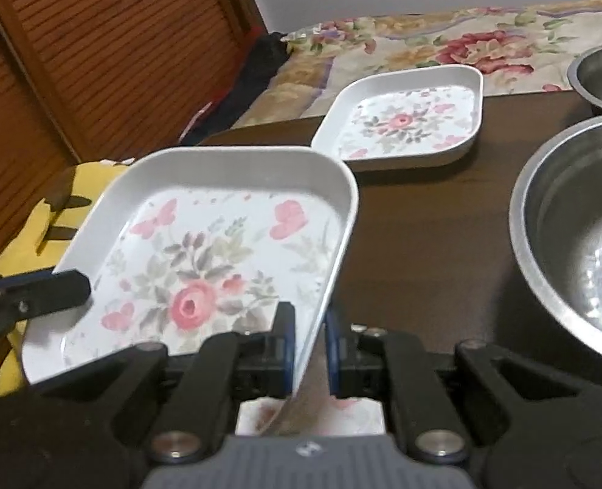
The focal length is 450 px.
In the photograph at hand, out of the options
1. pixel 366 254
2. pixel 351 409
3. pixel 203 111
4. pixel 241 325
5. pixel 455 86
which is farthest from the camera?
pixel 203 111

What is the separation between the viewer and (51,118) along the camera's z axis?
0.760m

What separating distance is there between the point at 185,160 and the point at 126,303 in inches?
2.89

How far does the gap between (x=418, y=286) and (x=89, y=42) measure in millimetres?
882

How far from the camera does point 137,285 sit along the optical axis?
0.192m

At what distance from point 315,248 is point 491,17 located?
123.8 centimetres

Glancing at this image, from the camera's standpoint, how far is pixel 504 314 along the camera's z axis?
216mm

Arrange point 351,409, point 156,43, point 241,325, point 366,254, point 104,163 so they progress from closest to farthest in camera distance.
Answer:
point 241,325, point 351,409, point 366,254, point 104,163, point 156,43

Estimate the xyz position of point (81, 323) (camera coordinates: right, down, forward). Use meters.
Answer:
(-0.101, 0.038, 0.189)

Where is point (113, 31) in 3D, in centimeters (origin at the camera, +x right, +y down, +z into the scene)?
(-42.1, -46.5, 86.2)

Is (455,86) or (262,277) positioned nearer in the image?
(262,277)

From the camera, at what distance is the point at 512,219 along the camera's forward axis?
0.188 meters

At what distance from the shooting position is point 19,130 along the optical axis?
717 mm

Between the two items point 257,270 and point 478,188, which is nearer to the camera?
point 257,270

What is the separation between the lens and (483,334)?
0.702ft

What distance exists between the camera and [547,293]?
156mm

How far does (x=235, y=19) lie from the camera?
1216 mm

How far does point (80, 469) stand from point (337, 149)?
0.356 metres

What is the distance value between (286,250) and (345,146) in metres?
0.227

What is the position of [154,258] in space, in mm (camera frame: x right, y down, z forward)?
(-66, 7, 198)

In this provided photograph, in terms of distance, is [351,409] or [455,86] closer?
[351,409]

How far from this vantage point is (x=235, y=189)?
0.673 feet

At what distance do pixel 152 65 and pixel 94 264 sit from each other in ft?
3.033
